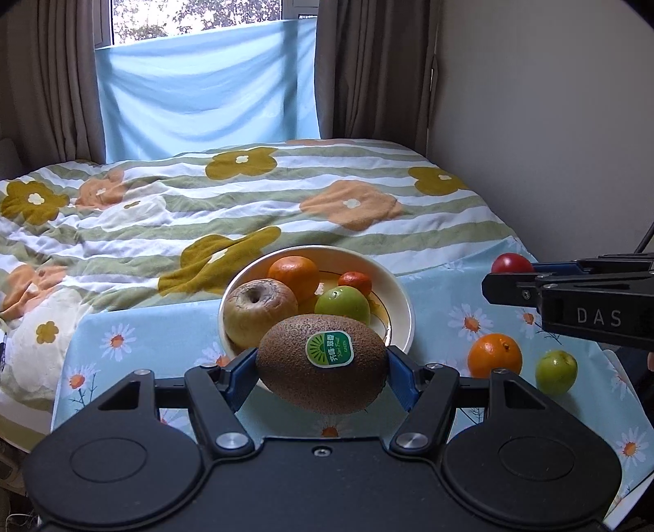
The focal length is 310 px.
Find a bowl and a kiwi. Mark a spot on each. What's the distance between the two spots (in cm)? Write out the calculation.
Bowl: at (398, 305), depth ≈ 32.7 cm
Kiwi: at (322, 364), depth ≈ 12.2 cm
Gap in the image plane ≈ 8.4 cm
Depth gap = 32.7 − 12.2 = 20.5 cm
Straight-line distance = √(gap in the image plane² + depth gap²) = √(8.4² + 20.5²) = 22.2 cm
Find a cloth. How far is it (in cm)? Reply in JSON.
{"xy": [445, 295], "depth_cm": 37.4}
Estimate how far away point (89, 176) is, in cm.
99.6
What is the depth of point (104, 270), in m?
0.660
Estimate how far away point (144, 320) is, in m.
0.328
